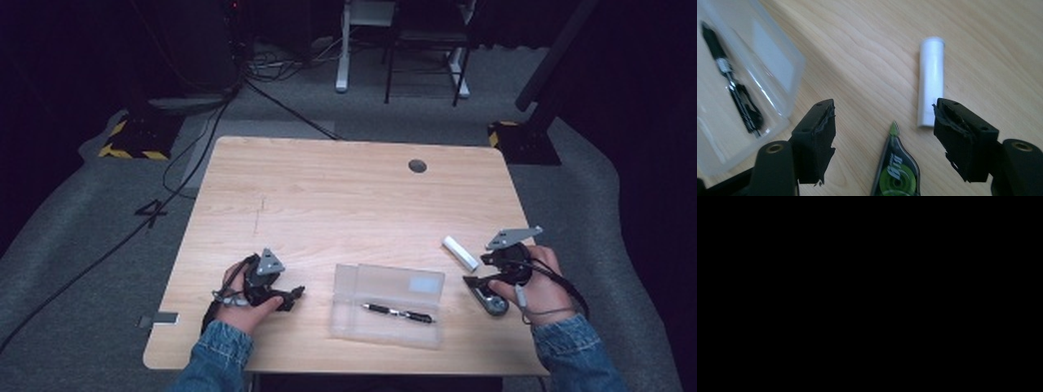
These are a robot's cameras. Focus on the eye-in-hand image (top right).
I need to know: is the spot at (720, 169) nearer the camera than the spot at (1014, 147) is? no
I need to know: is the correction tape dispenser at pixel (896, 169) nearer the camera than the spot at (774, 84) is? yes
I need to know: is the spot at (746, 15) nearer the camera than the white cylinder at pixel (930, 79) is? no
